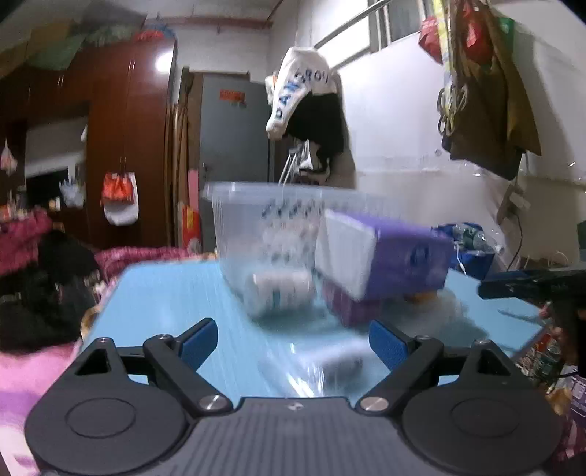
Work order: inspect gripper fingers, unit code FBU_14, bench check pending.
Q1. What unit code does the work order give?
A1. Unit code FBU_14

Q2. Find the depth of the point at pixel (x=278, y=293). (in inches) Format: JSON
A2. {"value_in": 10.6}

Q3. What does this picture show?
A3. A black gripper is held over a blue tabletop with several packages and a white box on it, in a room with clothes hanging on the wall and a dark wardrobe behind.

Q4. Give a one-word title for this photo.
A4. Tabletop

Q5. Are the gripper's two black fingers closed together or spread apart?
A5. The two fingers are spread apart.

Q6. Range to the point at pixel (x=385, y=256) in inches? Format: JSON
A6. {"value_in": 8.9}

